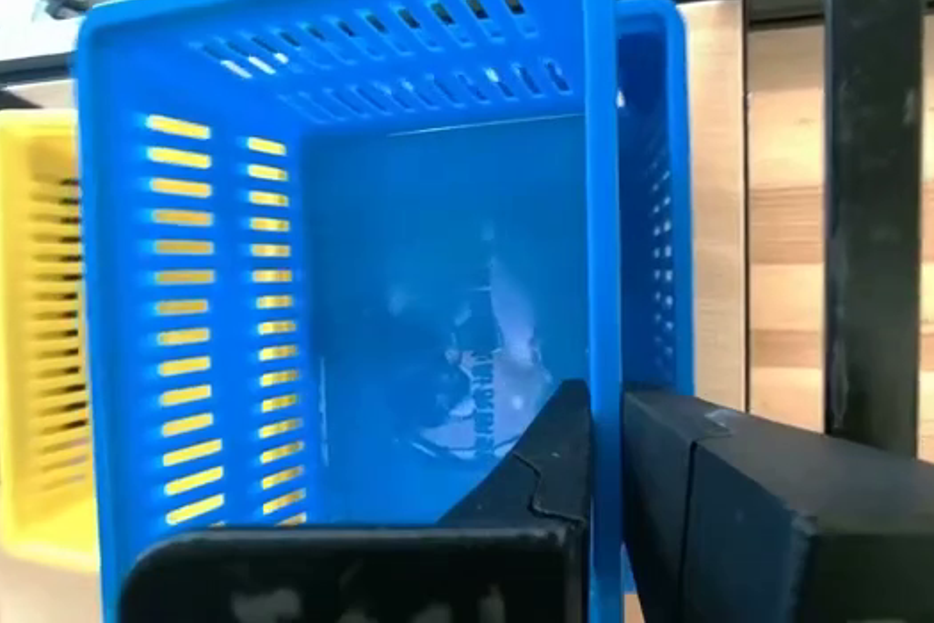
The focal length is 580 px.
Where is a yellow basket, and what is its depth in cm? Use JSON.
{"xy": [41, 397], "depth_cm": 20.9}
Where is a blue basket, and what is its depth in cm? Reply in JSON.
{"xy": [349, 141], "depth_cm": 20.8}
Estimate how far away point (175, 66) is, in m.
0.161
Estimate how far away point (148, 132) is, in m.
0.160
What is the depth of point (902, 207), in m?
0.068
